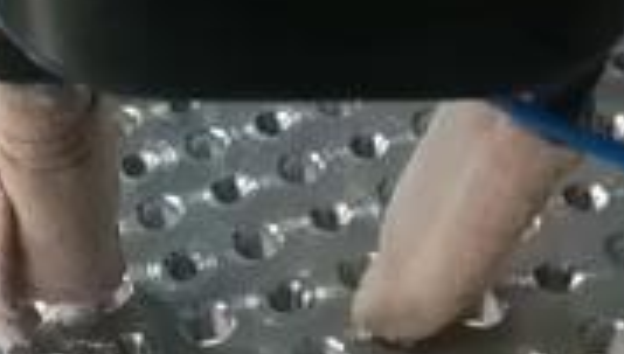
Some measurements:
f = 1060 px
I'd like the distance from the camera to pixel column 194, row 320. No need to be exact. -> approx. 18 centimeters
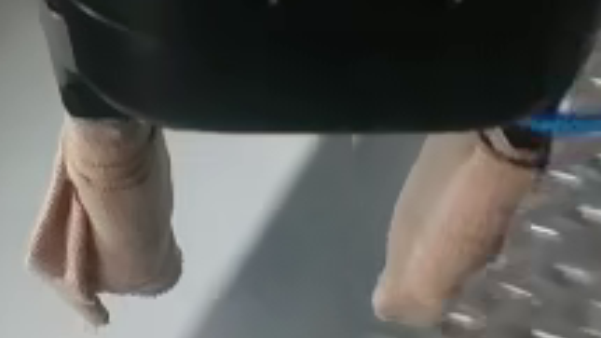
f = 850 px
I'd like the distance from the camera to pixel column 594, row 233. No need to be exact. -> approx. 21 centimeters
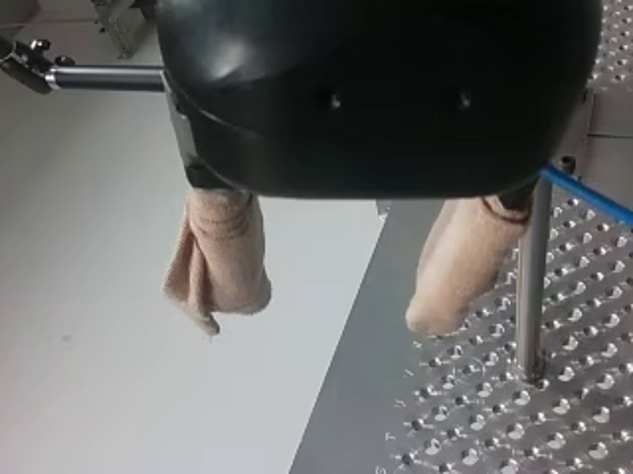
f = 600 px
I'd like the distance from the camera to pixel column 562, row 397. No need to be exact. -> approx. 33 centimeters
